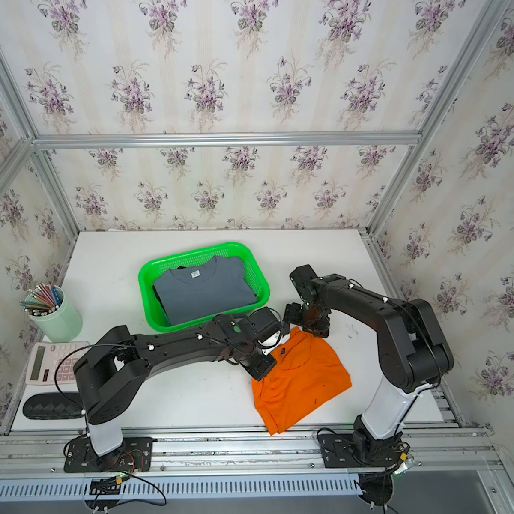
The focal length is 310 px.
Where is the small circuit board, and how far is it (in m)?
(106, 486), 0.730 m
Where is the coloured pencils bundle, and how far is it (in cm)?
(45, 299), 88.3 cm
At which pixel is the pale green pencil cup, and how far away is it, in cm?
(48, 306), 89.2 cm
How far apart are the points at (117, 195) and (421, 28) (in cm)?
100.8
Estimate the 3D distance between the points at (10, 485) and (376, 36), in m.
1.40
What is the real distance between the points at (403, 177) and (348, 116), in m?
0.31
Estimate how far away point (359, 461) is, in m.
0.73
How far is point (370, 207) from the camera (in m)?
1.20
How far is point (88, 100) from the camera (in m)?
0.90
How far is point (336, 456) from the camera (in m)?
0.74
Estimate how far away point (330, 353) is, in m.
0.91
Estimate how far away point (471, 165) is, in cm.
82.6
